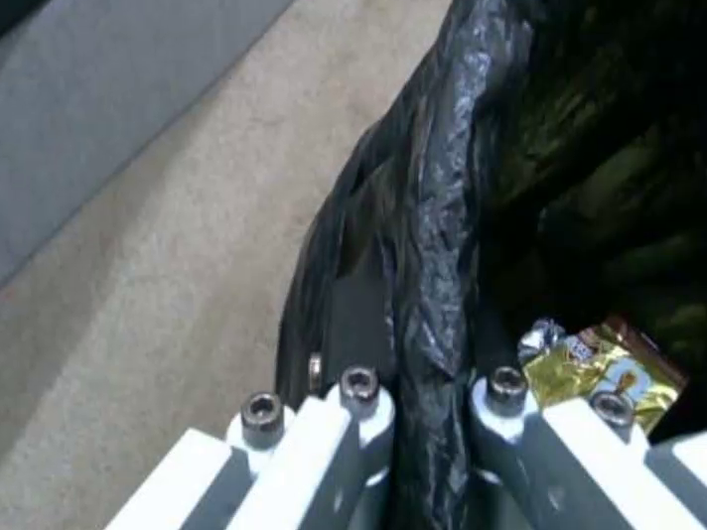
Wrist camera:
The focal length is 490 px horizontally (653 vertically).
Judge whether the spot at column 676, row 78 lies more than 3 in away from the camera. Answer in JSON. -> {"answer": true}
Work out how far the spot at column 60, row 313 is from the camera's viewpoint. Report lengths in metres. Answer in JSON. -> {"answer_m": 0.484}
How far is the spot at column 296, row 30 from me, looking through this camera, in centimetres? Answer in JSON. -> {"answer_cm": 72.2}
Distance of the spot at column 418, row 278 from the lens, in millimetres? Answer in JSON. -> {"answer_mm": 102}
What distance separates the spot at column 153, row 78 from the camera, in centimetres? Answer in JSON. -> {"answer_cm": 55.6}
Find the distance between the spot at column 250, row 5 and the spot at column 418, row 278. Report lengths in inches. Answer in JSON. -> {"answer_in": 24.9}
